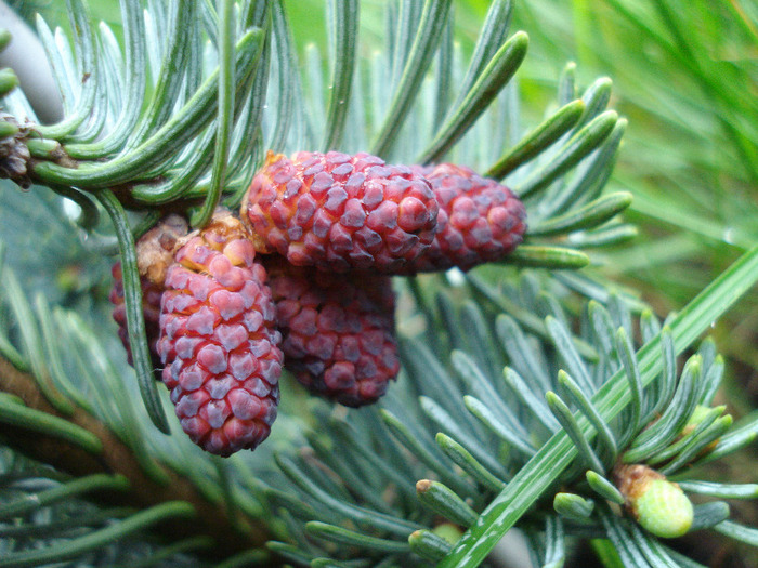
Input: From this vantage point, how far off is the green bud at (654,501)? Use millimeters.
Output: approx. 70 mm
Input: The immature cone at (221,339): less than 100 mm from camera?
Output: yep
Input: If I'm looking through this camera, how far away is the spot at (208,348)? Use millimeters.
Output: approx. 65 mm
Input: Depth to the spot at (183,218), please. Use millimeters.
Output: approx. 75 mm
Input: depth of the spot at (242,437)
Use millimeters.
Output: approx. 64 mm
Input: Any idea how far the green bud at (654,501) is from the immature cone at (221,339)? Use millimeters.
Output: approx. 39 mm
